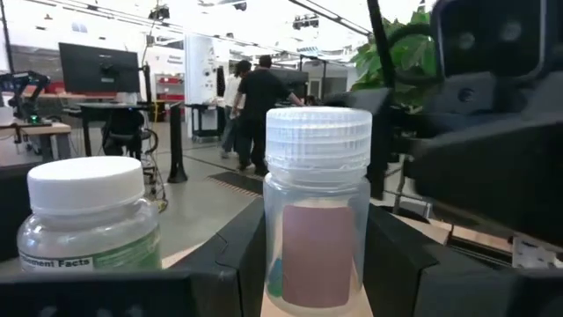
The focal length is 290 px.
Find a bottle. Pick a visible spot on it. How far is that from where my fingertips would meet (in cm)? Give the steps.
Where the fingertips would meet: at (310, 211), depth ≈ 11.0 cm
Bottle: at (318, 136), depth ≈ 7.1 cm
Ahead = object depth - fingertip depth = 7.1 - 11.0 = -3.9 cm
Right of the fingertips ≈ -0.2 cm
Down from the fingertips ≈ -2.5 cm
Straight-line distance = √(ahead² + right² + down²) = √((-3.9)² + (-0.2)² + (-2.5)²) = 4.6 cm
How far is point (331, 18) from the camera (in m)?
4.57
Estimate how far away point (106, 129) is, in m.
3.19
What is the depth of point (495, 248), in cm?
57.1
